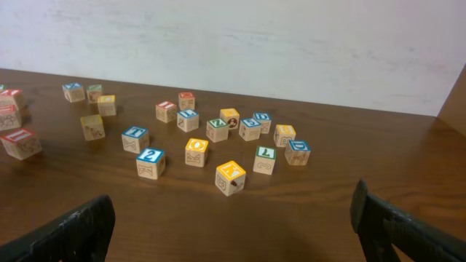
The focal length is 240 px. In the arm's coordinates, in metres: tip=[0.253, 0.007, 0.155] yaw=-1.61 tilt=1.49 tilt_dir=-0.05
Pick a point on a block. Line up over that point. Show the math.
Block: at (230, 174)
Going straight down, the gripper lands: below the picture
Error right in the picture: about 0.008 m
Error up in the picture: about 0.177 m
Picture right, in the arm's axes = (cos(yaw), sin(yaw)) = (cos(-1.61), sin(-1.61)) = (-0.039, -0.999)
Picture up, in the arm's axes = (-sin(yaw), cos(yaw)) = (0.999, -0.039)
Move = error right * picture right + error up * picture up = 0.008 * (-0.039, -0.999) + 0.177 * (0.999, -0.039) = (0.177, -0.015) m
Target = tip + move = (0.253, 0.007) + (0.177, -0.015) = (0.430, -0.008) m
Length of the move = sqrt(0.177^2 + (-0.015)^2) = 0.178 m
Lined up to begin with (within 0.02 m)? 0.178 >= 0.02, so no
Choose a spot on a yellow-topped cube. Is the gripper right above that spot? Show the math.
Yellow-topped cube: at (285, 133)
Going straight down, the gripper lands: below the picture
Error right in the picture: about 0.105 m
Error up in the picture: about 0.298 m
Picture right, in the arm's axes = (cos(yaw), sin(yaw)) = (cos(-1.61), sin(-1.61)) = (-0.039, -0.999)
Picture up, in the arm's axes = (-sin(yaw), cos(yaw)) = (0.999, -0.039)
Move = error right * picture right + error up * picture up = 0.105 * (-0.039, -0.999) + 0.298 * (0.999, -0.039) = (0.294, -0.117) m
Target = tip + move = (0.253, 0.007) + (0.294, -0.117) = (0.547, -0.110) m
Length of the move = sqrt(0.294^2 + (-0.117)^2) = 0.316 m
Lined up (within 0.02 m)? 0.316 >= 0.02, so no
